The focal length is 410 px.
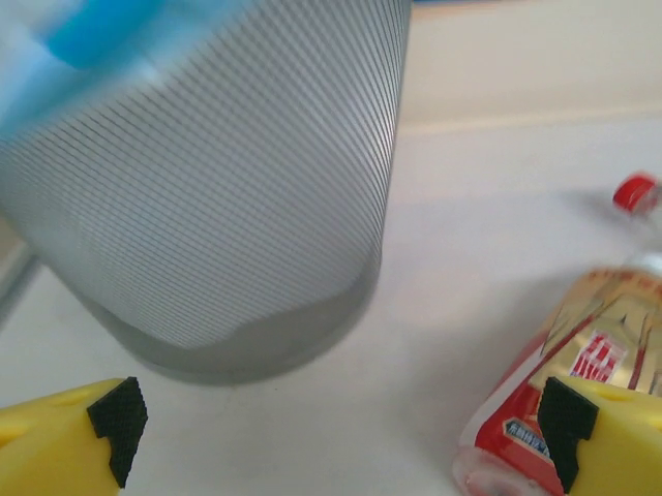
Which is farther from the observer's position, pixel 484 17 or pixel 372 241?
pixel 484 17

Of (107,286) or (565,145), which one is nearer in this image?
(107,286)

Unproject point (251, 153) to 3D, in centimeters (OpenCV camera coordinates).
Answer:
(-2.8, -3.3, 14.4)

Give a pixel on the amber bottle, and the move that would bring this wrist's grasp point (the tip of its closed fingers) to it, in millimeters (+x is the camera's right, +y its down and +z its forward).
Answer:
[579,362], offset (108, 16, 85)

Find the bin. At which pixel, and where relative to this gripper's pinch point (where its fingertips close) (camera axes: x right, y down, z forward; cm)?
(208, 186), offset (-4.6, -5.7, 5.4)

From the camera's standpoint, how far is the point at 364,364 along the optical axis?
0.258 meters

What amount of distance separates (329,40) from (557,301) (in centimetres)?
24.4

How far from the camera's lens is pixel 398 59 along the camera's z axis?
0.178 meters

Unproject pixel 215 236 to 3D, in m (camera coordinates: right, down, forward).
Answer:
(-0.048, -0.005, 0.167)

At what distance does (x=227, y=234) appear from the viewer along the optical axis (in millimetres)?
168

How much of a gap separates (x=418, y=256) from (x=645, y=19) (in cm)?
37.6

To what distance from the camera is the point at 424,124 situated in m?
0.491

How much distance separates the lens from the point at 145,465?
0.727ft

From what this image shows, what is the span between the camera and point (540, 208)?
35.7cm

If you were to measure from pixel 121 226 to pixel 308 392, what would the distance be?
150 mm

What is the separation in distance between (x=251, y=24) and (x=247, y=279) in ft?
0.378

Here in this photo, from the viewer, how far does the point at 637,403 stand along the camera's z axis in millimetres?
74

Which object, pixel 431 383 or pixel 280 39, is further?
pixel 431 383

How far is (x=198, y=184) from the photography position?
0.476 ft
